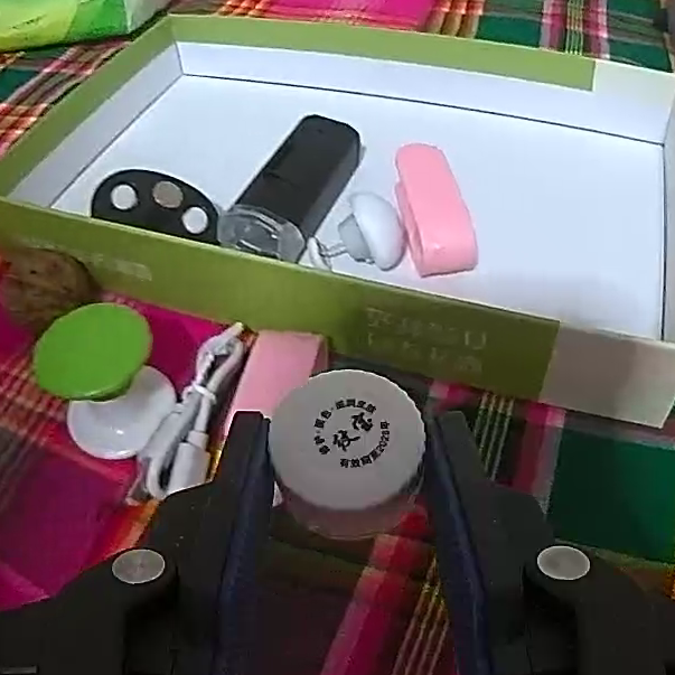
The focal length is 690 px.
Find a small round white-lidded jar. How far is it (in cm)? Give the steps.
Location: (347, 441)
Endpoints: (271, 454), (422, 454)
Apparent span = 422 - 271 = 151 px
Physical span ≈ 2.5 cm
Distance from the camera = focal length · physical span / apparent span = 690 · 2.5 / 151 = 11.4 cm
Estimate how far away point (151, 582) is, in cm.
7.5
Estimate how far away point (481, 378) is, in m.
0.19
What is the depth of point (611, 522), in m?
0.16
